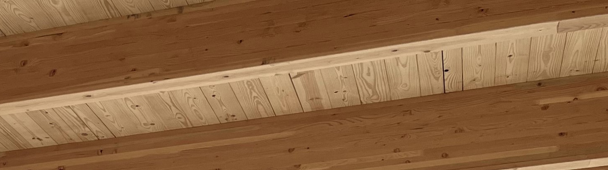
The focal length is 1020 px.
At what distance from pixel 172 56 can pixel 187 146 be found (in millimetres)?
1255

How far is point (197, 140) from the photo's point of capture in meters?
5.07

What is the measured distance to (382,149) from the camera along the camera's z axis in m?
4.92

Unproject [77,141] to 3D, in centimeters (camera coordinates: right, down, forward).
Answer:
(-117, 29, 519)

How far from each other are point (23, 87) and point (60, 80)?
0.16m

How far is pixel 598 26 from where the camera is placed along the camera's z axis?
3.67 m

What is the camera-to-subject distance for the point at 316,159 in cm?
499

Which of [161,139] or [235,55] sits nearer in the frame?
[235,55]

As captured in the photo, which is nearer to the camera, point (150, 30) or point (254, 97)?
point (150, 30)

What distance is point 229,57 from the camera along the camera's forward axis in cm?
386

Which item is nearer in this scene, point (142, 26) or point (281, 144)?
point (142, 26)

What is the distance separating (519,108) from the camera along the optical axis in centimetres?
480

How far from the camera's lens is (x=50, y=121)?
16.2ft

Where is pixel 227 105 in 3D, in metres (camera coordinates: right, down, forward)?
(-0.37, 0.10, 4.86)

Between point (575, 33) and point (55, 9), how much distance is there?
215 centimetres

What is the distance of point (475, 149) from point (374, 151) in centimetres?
47

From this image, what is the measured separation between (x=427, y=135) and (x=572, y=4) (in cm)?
141

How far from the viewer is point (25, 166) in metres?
5.21

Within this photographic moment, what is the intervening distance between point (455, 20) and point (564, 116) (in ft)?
4.35

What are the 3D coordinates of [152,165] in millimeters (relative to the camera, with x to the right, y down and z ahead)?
(-766, 410, 5123)

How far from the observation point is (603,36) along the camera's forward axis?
14.4ft
